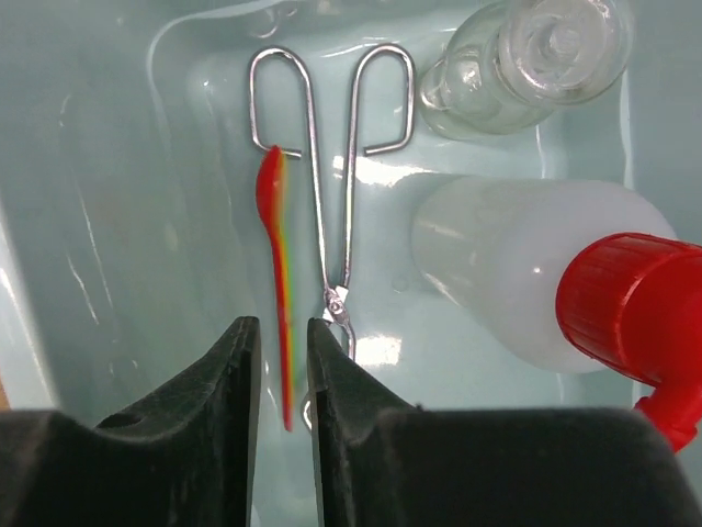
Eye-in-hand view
(1) If the two vertical halves of the frame changed places, would the red spout be found to the left of the centre line?
Solution: yes
(2) Sliding the camera sideways to centre the red spout, which way should it move, right or left?
Solution: right
